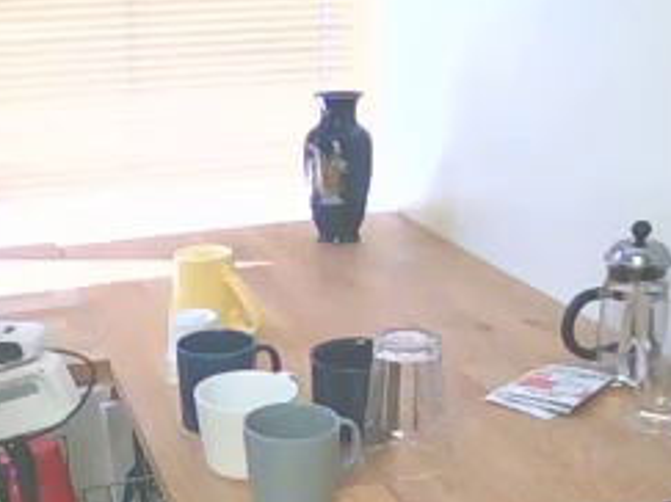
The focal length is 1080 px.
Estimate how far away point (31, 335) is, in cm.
111.8
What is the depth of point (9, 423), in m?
1.141
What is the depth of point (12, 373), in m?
1.115
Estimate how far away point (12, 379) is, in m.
1.126
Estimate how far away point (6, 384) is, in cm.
112.9
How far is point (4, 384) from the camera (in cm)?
113.0
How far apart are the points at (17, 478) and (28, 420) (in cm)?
7.4
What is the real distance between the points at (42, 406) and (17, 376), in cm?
4.1
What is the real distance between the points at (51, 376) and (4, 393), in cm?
5.8
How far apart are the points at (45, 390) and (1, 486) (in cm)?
13.1
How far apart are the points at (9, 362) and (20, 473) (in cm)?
13.4
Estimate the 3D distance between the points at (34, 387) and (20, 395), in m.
0.018
